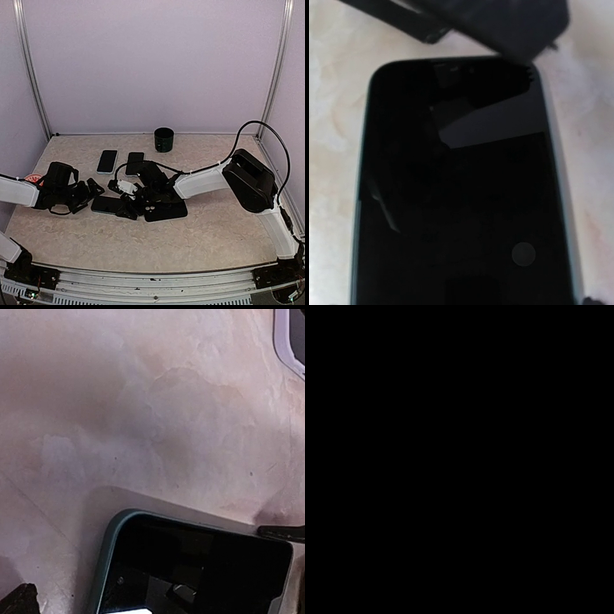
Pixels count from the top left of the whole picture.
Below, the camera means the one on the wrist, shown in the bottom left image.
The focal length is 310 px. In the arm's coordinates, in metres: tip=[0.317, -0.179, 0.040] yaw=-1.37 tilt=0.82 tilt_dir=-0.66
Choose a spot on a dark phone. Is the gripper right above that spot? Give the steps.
Dark phone: at (192, 584)
Going straight down, the gripper lands at: (123, 578)
Error right in the picture ≈ 0.038 m
Error up in the picture ≈ -0.013 m
Picture right, in the arm's axes = (cos(yaw), sin(yaw)) = (cos(-1.37), sin(-1.37)) = (0.199, -0.980)
Picture up, in the arm's axes = (-sin(yaw), cos(yaw)) = (0.980, 0.199)
Move = error right × picture right + error up × picture up = 0.038 × (0.199, -0.980) + (-0.013) × (0.980, 0.199) = (-0.005, -0.040) m
Goal = tip + move = (0.317, -0.179) + (-0.005, -0.040) = (0.312, -0.219) m
Length of the move = √((-0.005)² + (-0.040)²) = 0.040 m
Lined up (within 0.02 m)? 0.040 ≥ 0.02, so no
